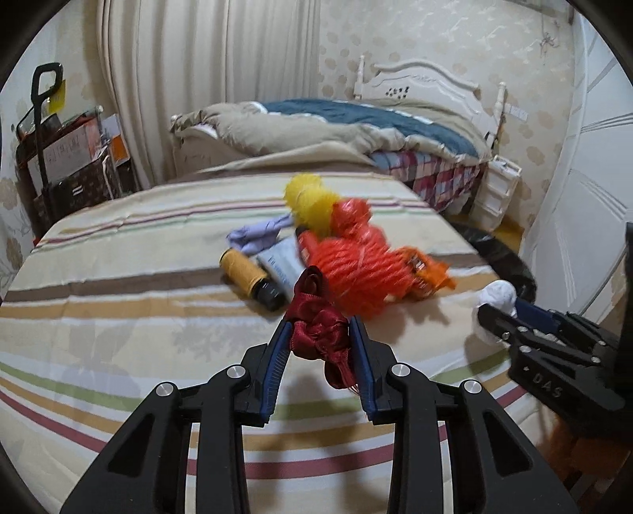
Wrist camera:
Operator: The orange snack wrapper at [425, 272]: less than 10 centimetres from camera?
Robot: nope
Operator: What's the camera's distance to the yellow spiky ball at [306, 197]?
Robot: 26 centimetres
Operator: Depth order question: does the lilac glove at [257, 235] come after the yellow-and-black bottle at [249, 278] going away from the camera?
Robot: yep
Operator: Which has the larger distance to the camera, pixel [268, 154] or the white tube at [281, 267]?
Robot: pixel [268, 154]
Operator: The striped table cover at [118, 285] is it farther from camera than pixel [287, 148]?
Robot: nope
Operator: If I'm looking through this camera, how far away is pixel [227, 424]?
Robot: 5 centimetres
